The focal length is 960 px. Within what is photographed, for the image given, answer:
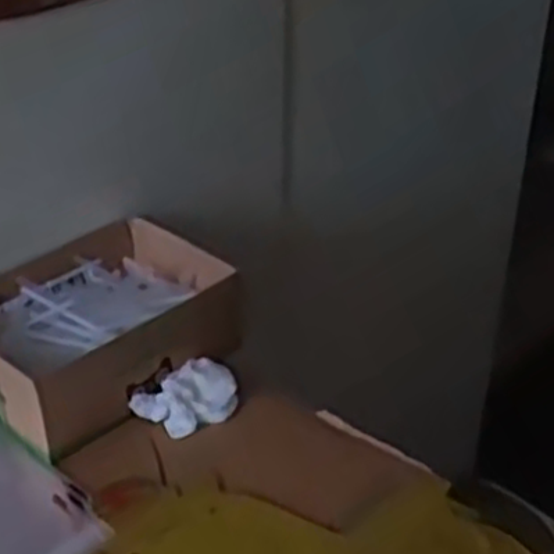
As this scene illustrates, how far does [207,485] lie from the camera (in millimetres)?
621

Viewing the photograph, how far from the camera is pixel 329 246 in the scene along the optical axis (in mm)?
1608

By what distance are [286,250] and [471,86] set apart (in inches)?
16.77

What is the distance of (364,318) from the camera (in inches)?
63.07

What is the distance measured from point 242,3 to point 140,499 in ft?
1.347

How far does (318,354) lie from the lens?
163.6 cm

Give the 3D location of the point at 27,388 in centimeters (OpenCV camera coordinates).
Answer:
(-16.0, 7.1, 61.4)

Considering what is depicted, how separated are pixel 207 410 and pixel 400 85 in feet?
2.992

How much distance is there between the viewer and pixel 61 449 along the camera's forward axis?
2.065 ft

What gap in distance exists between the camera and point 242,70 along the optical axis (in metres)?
0.824

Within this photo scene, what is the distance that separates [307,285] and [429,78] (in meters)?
0.411

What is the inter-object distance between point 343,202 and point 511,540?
1.036 metres

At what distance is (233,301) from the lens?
0.734m

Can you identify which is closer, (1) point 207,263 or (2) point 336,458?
(2) point 336,458

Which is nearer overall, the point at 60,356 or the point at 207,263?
the point at 60,356

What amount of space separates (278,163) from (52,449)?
1.260 feet

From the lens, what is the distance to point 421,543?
0.575 metres

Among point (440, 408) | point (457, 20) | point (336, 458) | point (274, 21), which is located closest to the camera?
point (336, 458)

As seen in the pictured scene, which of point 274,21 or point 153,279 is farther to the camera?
point 274,21

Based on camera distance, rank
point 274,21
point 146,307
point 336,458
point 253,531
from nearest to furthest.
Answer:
1. point 253,531
2. point 336,458
3. point 146,307
4. point 274,21

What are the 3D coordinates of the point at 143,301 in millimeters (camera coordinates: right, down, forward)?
(-99, 19, 714)

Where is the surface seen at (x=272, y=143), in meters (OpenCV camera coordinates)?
(-0.004, -0.123, 0.887)

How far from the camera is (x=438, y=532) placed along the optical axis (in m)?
0.583
